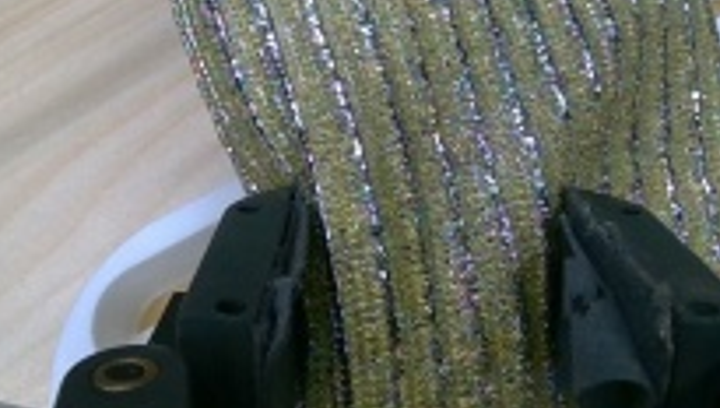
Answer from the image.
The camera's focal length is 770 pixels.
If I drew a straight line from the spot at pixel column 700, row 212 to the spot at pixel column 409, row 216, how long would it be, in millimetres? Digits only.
42
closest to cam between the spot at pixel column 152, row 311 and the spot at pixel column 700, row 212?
spot at pixel column 700, row 212
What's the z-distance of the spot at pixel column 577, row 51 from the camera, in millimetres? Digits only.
100
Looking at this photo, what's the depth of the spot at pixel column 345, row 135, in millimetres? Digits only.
94
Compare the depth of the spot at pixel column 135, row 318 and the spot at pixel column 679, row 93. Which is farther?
spot at pixel column 135, row 318
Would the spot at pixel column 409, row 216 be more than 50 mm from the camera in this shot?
yes
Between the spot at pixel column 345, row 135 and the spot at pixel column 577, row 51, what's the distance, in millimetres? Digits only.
33
